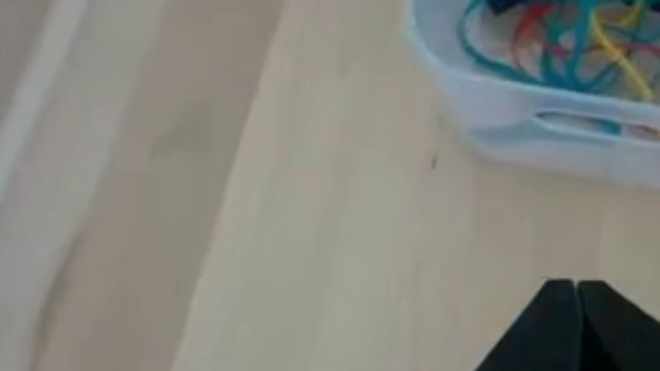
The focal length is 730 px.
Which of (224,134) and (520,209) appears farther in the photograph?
(224,134)

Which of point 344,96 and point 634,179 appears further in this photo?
point 344,96

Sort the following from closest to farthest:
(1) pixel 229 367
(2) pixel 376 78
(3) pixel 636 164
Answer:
1. (3) pixel 636 164
2. (1) pixel 229 367
3. (2) pixel 376 78

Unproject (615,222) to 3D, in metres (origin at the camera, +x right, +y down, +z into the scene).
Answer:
(0.105, 0.014, 0.255)

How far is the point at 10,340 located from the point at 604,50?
0.240 metres

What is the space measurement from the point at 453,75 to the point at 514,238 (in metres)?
0.086

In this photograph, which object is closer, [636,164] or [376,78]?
[636,164]

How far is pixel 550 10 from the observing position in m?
0.272

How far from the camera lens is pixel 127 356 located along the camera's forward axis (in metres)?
0.277

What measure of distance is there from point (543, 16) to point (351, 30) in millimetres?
78

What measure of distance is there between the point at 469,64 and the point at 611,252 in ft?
0.301

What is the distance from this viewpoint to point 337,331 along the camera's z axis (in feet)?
0.866

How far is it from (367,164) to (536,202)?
0.216ft

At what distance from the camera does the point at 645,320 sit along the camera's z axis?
0.277 ft

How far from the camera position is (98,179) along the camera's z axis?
0.301 m

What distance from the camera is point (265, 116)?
0.972 feet

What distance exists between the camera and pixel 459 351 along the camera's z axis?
9.95 inches

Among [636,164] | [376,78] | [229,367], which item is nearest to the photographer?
[636,164]

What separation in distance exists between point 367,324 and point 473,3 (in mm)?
123

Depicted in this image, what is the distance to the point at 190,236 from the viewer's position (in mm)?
286

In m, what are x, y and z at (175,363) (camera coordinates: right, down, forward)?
(-0.052, 0.062, 0.272)

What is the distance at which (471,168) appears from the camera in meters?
0.273

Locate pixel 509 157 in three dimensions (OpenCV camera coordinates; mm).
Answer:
(68, -11, 269)
